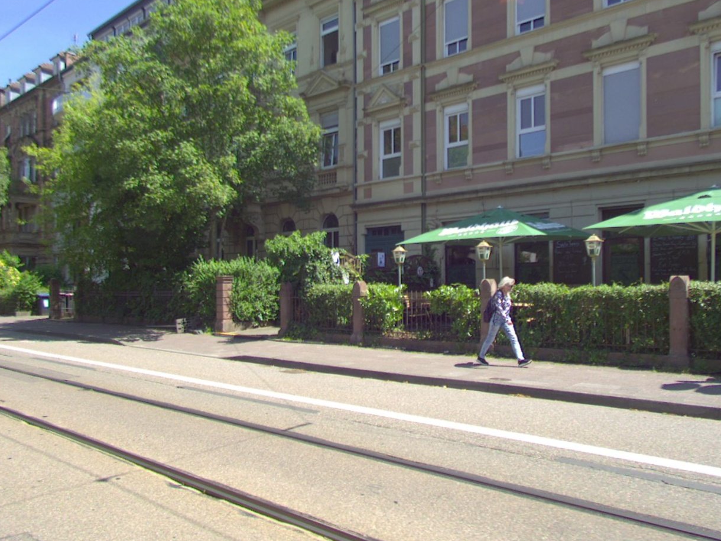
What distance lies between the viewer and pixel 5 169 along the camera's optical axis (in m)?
46.9

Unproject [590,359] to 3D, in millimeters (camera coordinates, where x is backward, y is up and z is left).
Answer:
(-9973, -1462, -3885)

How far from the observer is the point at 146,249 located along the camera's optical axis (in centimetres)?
2211

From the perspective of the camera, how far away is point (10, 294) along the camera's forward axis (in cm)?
2964

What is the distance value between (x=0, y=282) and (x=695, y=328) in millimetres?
33772

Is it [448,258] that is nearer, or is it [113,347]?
[113,347]

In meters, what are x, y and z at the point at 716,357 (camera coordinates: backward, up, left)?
(-9.20, -1.31, -5.54)

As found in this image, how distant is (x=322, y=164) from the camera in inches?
912

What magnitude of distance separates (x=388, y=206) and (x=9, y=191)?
32618 mm

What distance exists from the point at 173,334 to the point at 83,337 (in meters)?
2.52

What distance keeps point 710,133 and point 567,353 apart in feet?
25.2

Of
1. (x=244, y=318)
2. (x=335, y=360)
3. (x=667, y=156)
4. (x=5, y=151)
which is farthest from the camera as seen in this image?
(x=5, y=151)

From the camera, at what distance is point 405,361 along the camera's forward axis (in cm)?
1029

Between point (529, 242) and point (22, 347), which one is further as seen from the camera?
point (529, 242)

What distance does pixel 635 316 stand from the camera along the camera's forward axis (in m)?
10.3

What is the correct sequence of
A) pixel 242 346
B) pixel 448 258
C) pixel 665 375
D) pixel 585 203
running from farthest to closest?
pixel 448 258 → pixel 585 203 → pixel 242 346 → pixel 665 375

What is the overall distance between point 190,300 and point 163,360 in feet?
26.2

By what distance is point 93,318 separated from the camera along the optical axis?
2193cm

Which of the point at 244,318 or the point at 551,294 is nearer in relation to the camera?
the point at 551,294

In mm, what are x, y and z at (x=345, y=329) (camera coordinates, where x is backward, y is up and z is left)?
(-14391, -1405, 372)

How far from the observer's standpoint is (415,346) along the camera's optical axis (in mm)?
12548

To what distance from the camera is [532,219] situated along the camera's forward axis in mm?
14021

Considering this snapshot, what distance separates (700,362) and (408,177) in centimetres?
1253
